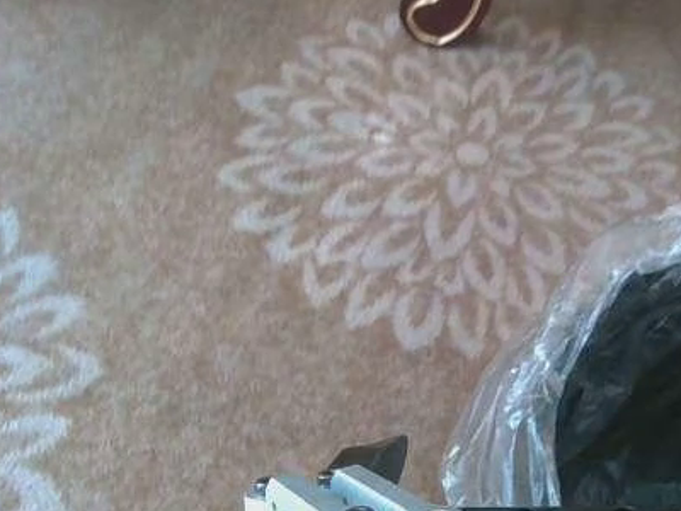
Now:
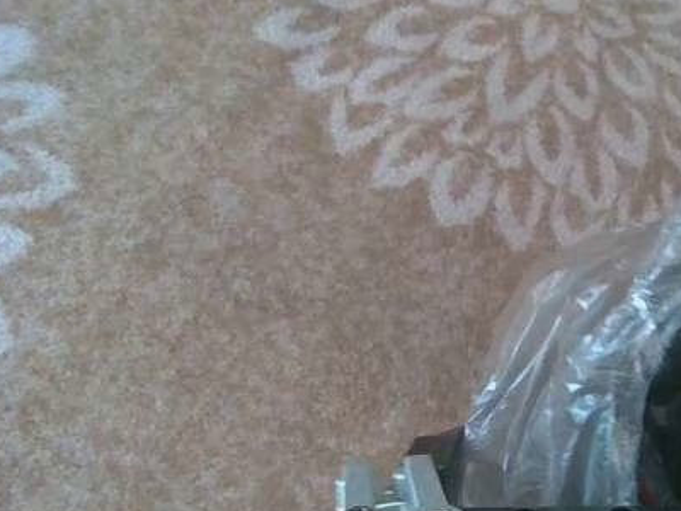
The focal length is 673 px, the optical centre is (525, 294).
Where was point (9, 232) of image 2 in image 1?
[51, 419]
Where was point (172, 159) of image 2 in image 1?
[179, 335]
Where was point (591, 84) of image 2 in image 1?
[510, 216]
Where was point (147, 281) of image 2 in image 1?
[172, 439]
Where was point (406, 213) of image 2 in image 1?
[377, 345]
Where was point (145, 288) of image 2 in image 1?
[171, 444]
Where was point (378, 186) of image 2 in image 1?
[351, 327]
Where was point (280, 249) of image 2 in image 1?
[278, 392]
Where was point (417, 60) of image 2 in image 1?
[367, 222]
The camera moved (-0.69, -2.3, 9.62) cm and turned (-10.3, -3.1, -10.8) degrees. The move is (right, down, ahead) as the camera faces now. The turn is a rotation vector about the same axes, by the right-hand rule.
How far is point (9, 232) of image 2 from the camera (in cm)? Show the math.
In image 1: (51, 419)
Lens distortion: small
With the camera's turn undone = (51, 419) rotated by (10.3, 3.1, 10.8) degrees = (103, 212)
Parallax in x = 103 - 9 = 94 px
Pixels from centre = 103 - 525 = -422 px
Depth = (focal length × move right - pixels from centre × move ahead) / parallax = (673 × (-0.69) - (-422) × 9.62) / 94 = (-464.37 - (-4059.64)) / 94 = 3595.27 / 94 = 38.2 cm
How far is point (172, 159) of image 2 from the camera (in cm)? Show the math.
In image 1: (179, 335)
Lens distortion: small
With the camera's turn undone = (179, 335) rotated by (10.3, 3.1, 10.8) degrees = (229, 153)
Parallax in x = 229 - 172 = 57 px
Pixels from centre = 229 - 525 = -296 px
Depth = (focal length × move right - pixels from centre × move ahead) / parallax = (673 × (-0.69) - (-296) × 9.62) / 57 = (-464.37 - (-2847.52)) / 57 = 2383.15 / 57 = 41.8 cm
